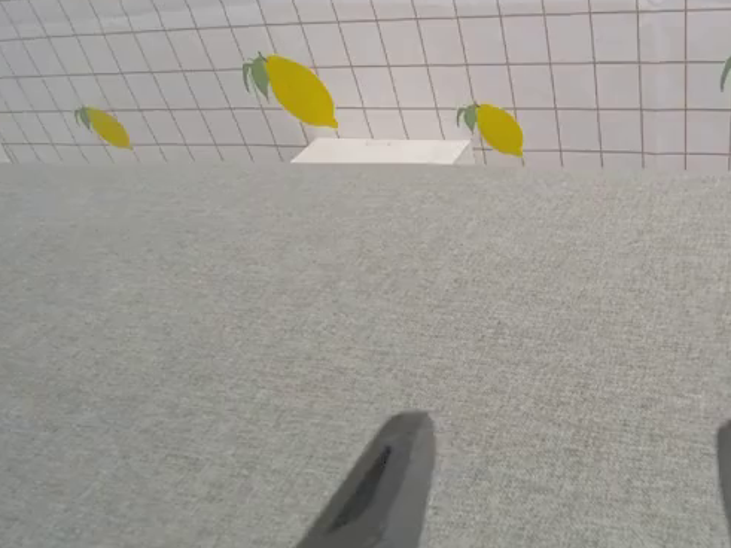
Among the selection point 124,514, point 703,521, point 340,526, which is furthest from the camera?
point 124,514

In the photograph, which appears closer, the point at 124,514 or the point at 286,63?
the point at 124,514

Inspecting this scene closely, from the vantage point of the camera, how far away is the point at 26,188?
17.38 inches

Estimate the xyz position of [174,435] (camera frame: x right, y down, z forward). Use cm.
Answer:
(-5.3, 4.7, 22.5)

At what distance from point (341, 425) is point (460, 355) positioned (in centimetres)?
4.1

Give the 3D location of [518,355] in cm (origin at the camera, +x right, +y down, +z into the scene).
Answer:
(4.5, 2.4, 21.4)

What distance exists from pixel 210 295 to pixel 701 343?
176 millimetres

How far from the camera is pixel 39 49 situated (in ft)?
3.741

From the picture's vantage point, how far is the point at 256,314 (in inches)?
10.61

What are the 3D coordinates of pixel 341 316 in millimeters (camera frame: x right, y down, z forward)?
(-7, 14, 255)

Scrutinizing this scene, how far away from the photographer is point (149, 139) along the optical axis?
1146 millimetres

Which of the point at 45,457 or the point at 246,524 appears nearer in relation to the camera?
the point at 246,524

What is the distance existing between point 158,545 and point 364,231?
15.0 cm

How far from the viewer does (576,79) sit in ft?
2.617

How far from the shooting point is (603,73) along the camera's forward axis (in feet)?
2.554

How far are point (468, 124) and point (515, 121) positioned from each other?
0.197 ft

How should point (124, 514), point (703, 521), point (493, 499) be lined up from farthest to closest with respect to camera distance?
point (124, 514), point (493, 499), point (703, 521)

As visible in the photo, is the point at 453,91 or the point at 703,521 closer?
the point at 703,521

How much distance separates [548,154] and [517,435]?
2.371 ft

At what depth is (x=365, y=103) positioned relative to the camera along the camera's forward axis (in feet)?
3.096

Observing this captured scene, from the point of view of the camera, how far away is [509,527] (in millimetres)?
163

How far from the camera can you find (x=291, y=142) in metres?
1.036

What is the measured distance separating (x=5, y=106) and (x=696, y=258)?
1202 millimetres
